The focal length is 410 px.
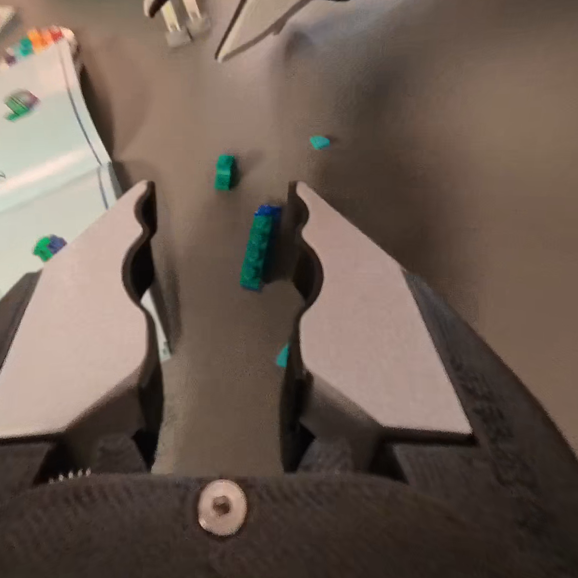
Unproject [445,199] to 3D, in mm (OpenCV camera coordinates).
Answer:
(69, -43, 197)

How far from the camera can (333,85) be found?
0.232 metres

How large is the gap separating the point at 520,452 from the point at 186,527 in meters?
0.049

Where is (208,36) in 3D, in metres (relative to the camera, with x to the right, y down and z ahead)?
(-0.058, -0.179, 0.262)

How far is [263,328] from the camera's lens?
0.593 feet

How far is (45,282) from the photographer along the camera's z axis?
0.083 meters

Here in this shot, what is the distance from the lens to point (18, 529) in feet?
0.159

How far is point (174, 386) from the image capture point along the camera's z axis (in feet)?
0.571

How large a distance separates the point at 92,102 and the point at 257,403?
8.79 inches

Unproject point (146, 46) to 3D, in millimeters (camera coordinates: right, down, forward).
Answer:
(-106, -179, 266)

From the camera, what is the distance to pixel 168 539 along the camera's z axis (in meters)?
0.051

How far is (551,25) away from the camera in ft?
0.762

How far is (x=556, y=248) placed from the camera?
184 millimetres

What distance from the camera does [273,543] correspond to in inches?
2.07

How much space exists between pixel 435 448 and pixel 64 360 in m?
0.061

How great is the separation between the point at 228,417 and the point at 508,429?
115mm
